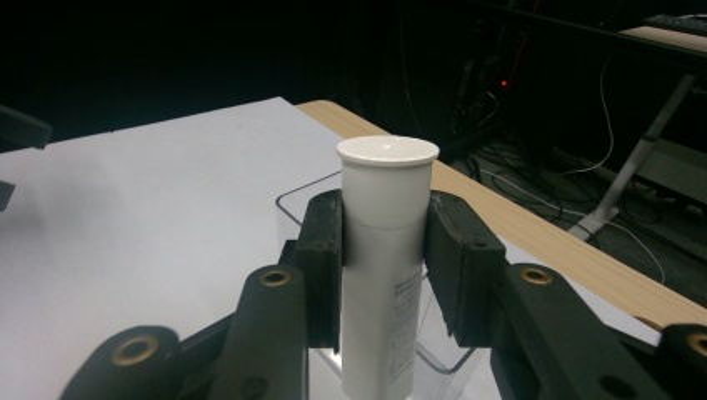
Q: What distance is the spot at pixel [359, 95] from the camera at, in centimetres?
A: 161.4 cm
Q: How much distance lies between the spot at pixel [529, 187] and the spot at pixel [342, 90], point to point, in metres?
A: 0.944 m
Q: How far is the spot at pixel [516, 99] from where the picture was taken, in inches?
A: 70.2 in
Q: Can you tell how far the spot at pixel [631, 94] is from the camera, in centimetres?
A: 146.8 cm
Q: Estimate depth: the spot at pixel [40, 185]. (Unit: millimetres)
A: 355 mm
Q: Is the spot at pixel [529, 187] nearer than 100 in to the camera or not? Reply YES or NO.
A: YES
